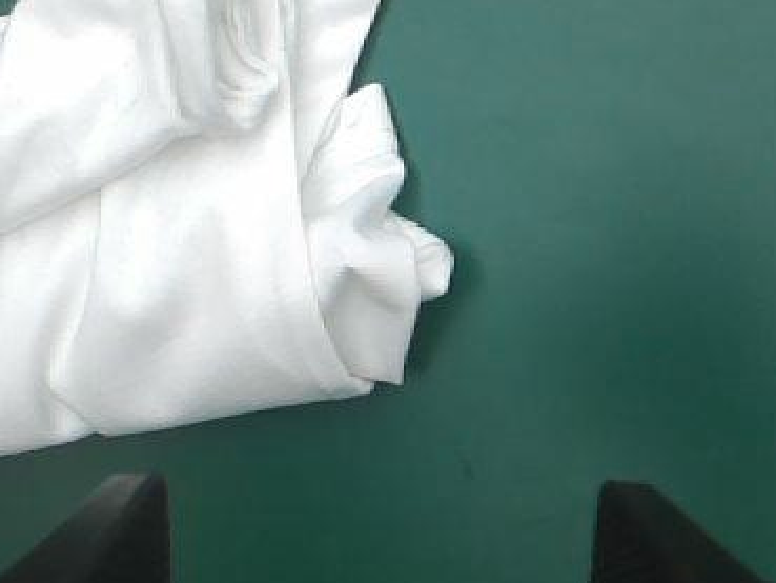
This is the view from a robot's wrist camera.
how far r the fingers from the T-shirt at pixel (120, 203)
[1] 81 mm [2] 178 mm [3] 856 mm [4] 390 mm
2
